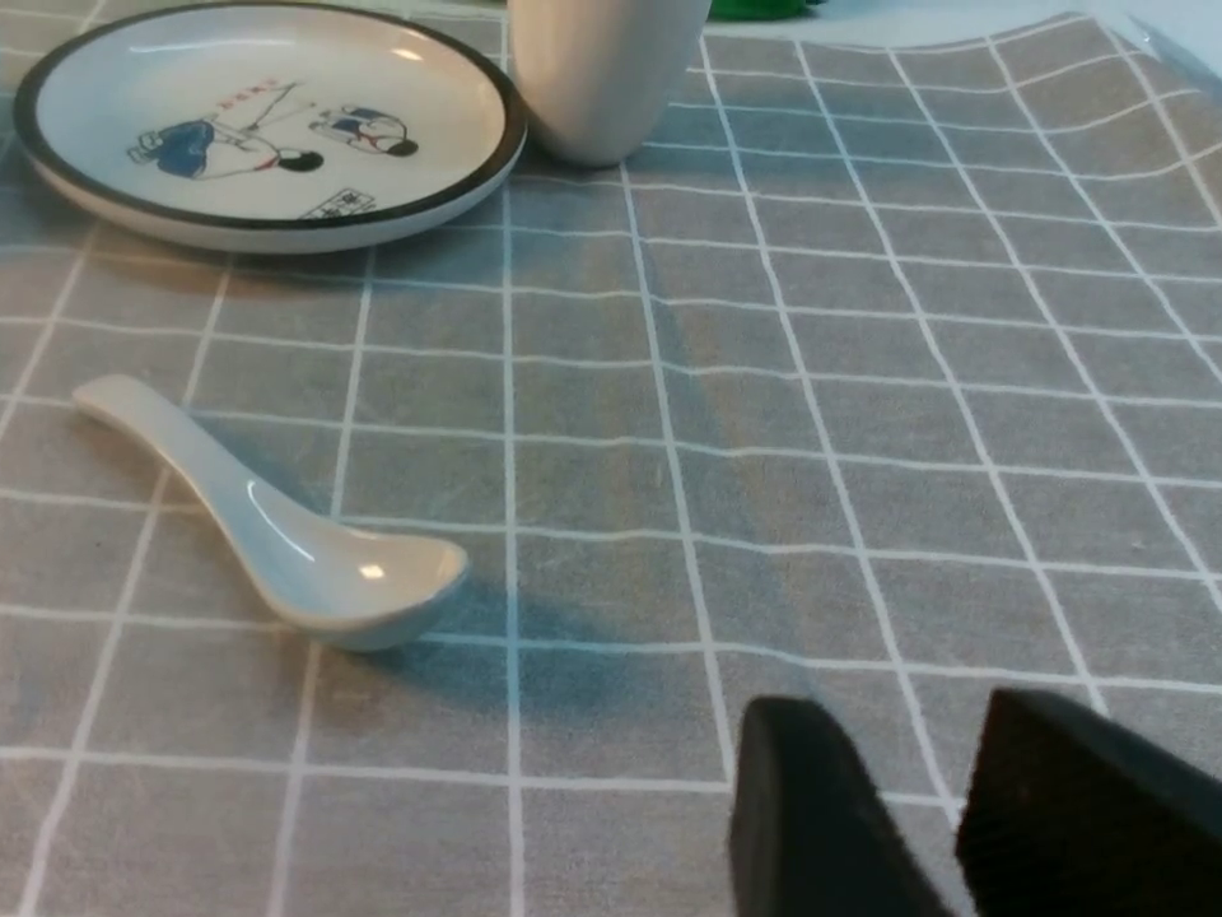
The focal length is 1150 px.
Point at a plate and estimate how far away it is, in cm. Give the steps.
Pixel: (275, 129)
Endpoints: (17, 127), (525, 127)
Apparent size = 525 − 17 = 508 px
True size ≈ 18.4 cm
Distance from the camera = focal length × true size / apparent size = 1150 × 18.4 / 508 = 41.7 cm
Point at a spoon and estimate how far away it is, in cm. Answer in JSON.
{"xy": [354, 583], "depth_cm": 28.0}
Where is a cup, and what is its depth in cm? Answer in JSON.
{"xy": [603, 52], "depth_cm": 42.3}
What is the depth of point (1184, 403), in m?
0.383
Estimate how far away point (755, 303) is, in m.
0.408
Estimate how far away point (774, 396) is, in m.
0.369
